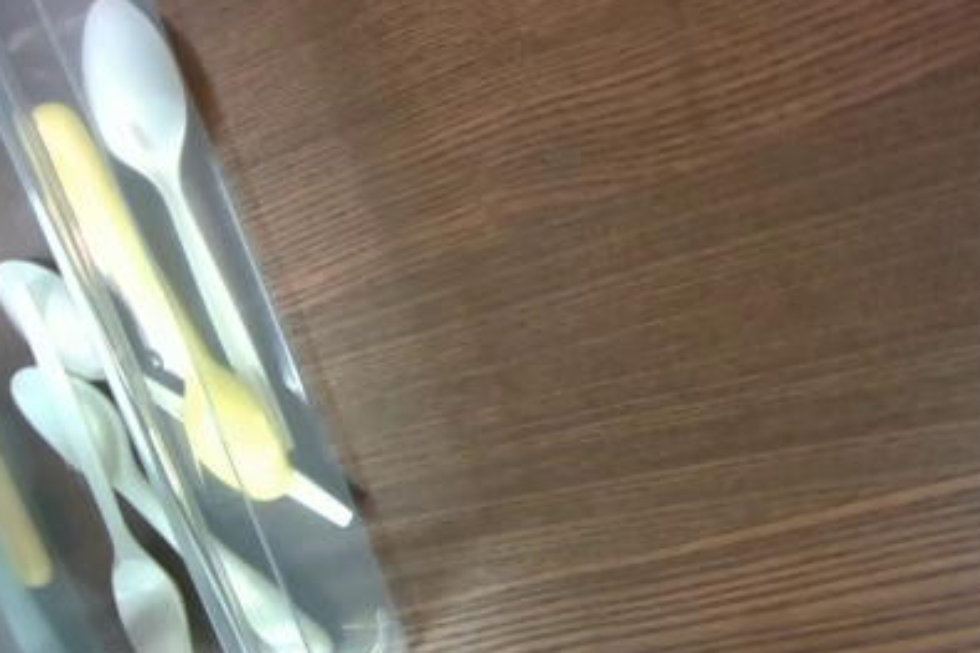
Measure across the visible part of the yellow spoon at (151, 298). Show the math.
True size: about 15.7 cm
Endpoints: (40, 108), (268, 498)
Size in pixels = sqrt((268 - 40)^2 + (498 - 108)^2) = 452 px
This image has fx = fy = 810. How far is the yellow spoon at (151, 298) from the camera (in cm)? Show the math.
Depth = focal length * true size / size in pixels = 810 * 15.7 / 452 = 28.1 cm
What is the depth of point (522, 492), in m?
0.285
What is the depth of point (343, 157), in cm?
27.3
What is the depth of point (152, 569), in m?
0.307
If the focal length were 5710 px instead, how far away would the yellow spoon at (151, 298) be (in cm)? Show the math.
Depth = focal length * true size / size in pixels = 5710 * 15.7 / 452 = 198.3 cm
